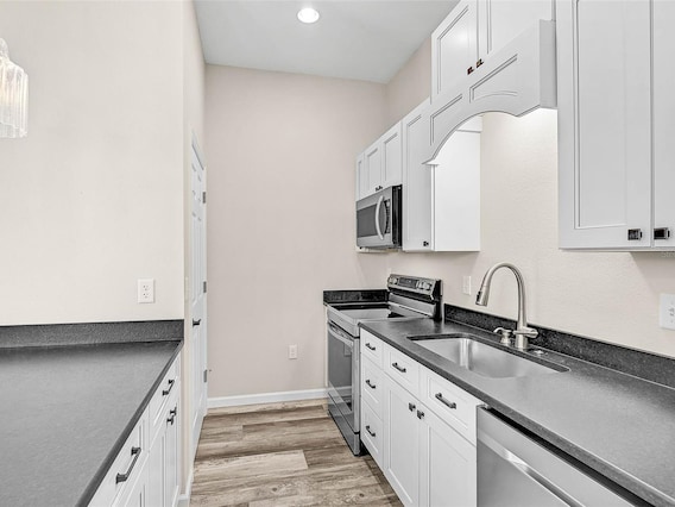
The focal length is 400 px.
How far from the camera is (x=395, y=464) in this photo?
2.07 meters

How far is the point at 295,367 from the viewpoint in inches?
141

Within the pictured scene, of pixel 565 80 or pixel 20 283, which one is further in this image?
pixel 20 283

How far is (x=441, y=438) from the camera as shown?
1.60m

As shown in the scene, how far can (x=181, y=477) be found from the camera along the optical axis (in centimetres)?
201

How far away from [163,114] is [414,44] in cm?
208

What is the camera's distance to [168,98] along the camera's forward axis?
1.93 meters

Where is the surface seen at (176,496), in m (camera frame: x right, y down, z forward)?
(-0.78, 1.17, 1.88)

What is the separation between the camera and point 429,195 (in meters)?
2.30

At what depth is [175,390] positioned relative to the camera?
184cm

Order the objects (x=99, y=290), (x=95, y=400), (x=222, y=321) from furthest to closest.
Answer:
1. (x=222, y=321)
2. (x=99, y=290)
3. (x=95, y=400)

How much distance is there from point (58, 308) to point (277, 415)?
6.42ft

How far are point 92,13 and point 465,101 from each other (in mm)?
1797

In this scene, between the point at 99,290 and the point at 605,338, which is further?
the point at 99,290

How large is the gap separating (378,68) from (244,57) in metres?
1.15

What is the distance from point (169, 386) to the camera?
1666 mm

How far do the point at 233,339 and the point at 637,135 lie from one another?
3.09m

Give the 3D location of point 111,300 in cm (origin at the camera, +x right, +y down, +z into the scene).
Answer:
(-110, 23, 188)

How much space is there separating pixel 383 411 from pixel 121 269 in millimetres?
1568

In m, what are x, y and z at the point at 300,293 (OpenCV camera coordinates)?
(-0.34, 0.36, 3.58)

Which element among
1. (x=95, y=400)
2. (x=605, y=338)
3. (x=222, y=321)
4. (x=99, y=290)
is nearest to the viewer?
(x=95, y=400)

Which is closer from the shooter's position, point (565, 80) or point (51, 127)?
point (565, 80)

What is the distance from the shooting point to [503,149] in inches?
85.2
